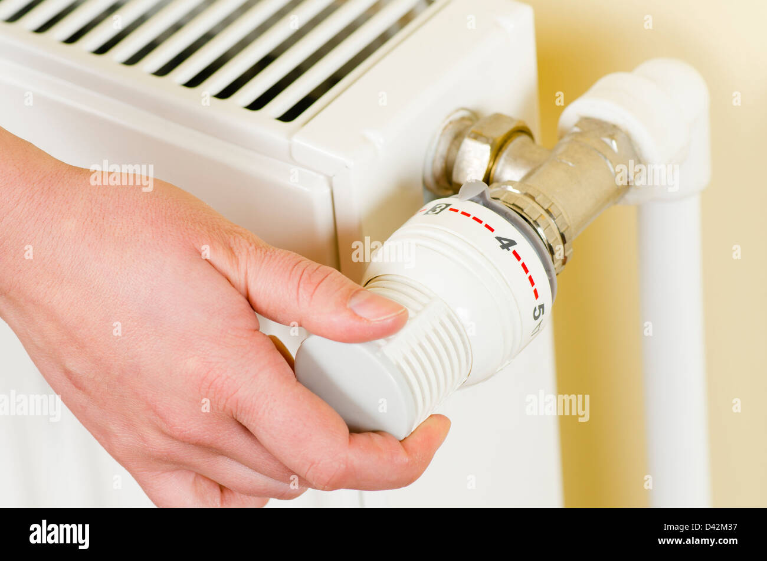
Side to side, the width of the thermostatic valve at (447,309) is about 4.8 centimeters.
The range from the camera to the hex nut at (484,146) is 46.4 centimeters.
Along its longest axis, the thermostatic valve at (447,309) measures 7.6 centimeters.
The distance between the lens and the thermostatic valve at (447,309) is 41.3 centimeters.
